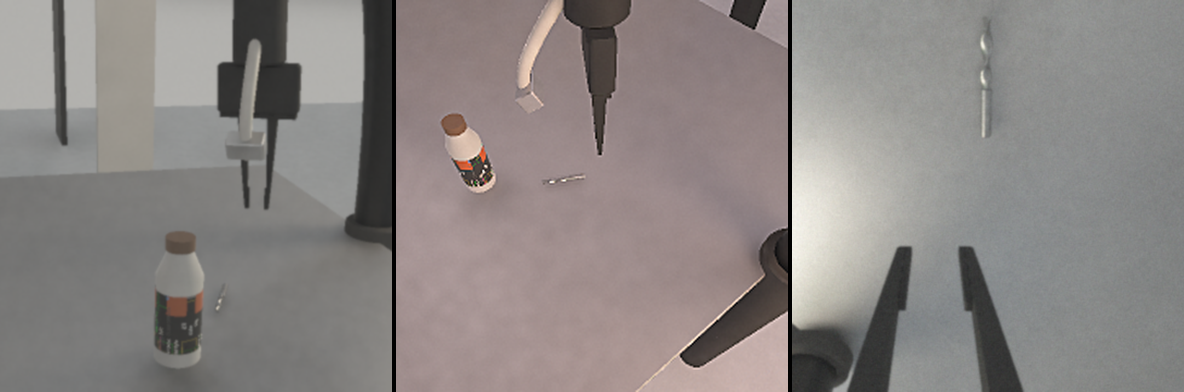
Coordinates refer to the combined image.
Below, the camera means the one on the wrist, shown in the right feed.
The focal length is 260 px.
Can you tell if the spot at <1142, 242> is closer to the camera than the spot at <899, 364>?
yes
In this picture, how far from the camera is the spot at <829, 64> in millimeters? Answer in a sentence.
I'd say 154 millimetres.
What's the range from the camera to the spot at <1085, 102> in millimeters? Answer in a sentence.
It's roughly 192 millimetres from the lens.
Give the depth of the spot at <1169, 124> relative to the camera. Use millimeters. Answer in a sentence.
It's roughly 208 millimetres from the lens.
How far from the camera would you say the spot at <1145, 173> is in millimeters? Tell me briefly.
About 223 millimetres.
What distance separates the spot at <914, 326> from the camera in millimeters? Tell me briefly.
Looks like 278 millimetres.
